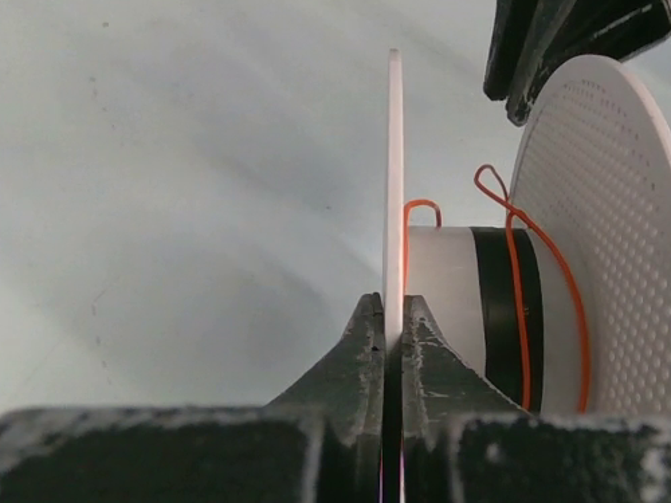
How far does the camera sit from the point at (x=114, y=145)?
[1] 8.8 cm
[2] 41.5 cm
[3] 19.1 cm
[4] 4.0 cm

2

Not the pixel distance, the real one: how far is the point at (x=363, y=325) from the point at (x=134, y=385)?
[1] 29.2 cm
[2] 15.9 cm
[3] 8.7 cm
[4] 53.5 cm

1

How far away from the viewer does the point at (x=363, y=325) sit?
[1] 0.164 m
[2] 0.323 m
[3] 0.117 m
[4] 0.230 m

3

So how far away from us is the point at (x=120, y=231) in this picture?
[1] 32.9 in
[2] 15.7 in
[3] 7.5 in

2

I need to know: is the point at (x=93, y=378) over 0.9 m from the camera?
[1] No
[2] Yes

1

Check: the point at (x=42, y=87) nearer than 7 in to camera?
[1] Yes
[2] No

2

